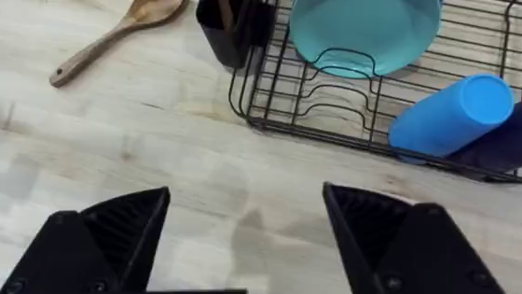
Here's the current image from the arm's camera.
Query: Need the blue cup's length. I need it in mm.
Result: Roughly 137 mm.
Query: How wide does the hand have to open to take the blue cup in mm?
Result: Roughly 66 mm.
Query: What distance is there between the blue cup at pixel x=447, y=118 and the black holder at pixel x=233, y=34 in mm?
Result: Roughly 247 mm.
